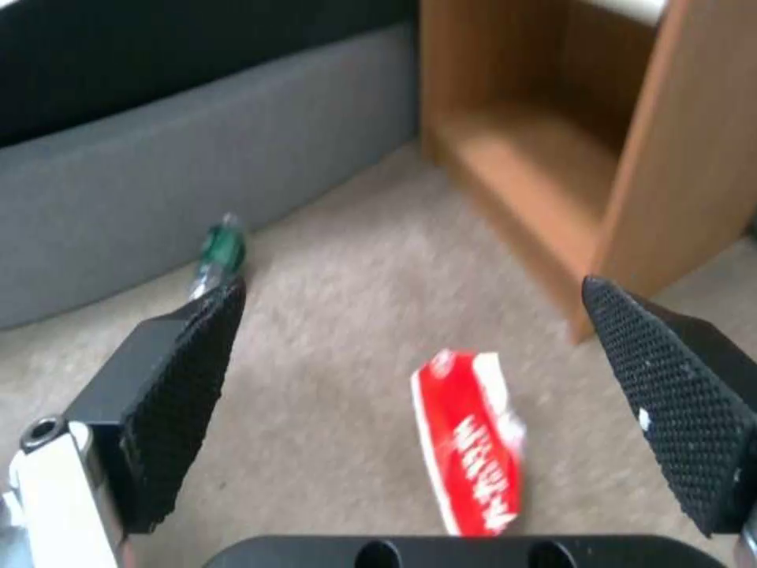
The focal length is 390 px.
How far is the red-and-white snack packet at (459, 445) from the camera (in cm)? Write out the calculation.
Real span ≈ 10.6 cm
Edges: (424, 454), (525, 429)
Span in the image = √((525 − 424)² + (454 − 429)²) = 104 px
Depth = focal length × real span ÷ span in the image = 390 × 10.6 ÷ 104 = 39.8 cm
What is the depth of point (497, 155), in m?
0.607
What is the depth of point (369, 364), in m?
0.488
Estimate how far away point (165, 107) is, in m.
0.494
